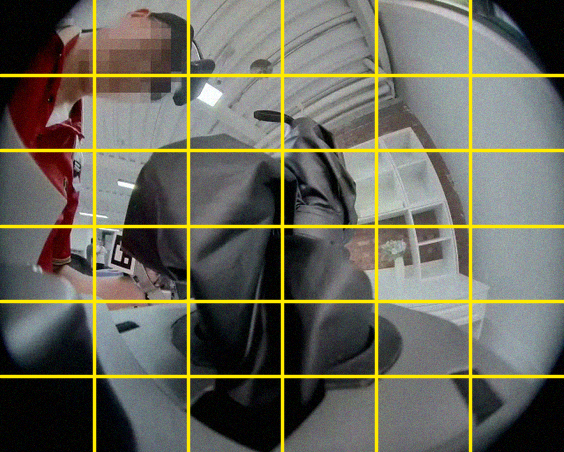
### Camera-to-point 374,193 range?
1.09 metres

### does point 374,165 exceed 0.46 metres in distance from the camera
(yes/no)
yes

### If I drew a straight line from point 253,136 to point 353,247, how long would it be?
1.97 metres

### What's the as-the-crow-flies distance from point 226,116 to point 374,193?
1.94 metres

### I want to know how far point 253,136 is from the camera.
1.72 metres

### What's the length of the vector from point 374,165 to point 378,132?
0.50 metres

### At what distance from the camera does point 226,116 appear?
1.35 metres

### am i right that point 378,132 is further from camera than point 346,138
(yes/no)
no

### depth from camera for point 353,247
1.24 metres

